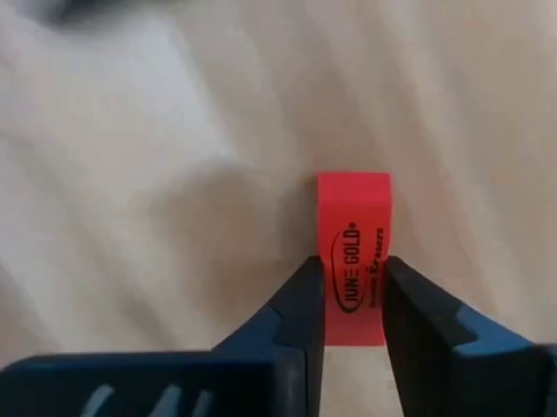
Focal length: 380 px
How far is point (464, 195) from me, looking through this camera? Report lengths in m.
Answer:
The camera is 0.103 m from point (464, 195).
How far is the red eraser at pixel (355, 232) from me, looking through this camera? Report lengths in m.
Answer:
The camera is 0.095 m from the red eraser at pixel (355, 232).
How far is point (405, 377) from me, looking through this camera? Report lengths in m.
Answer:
The camera is 0.078 m from point (405, 377).
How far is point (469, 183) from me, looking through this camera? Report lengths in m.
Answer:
The camera is 0.102 m from point (469, 183).
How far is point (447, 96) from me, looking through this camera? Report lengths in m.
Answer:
The camera is 0.098 m from point (447, 96).
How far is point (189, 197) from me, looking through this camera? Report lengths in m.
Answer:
The camera is 0.117 m from point (189, 197).
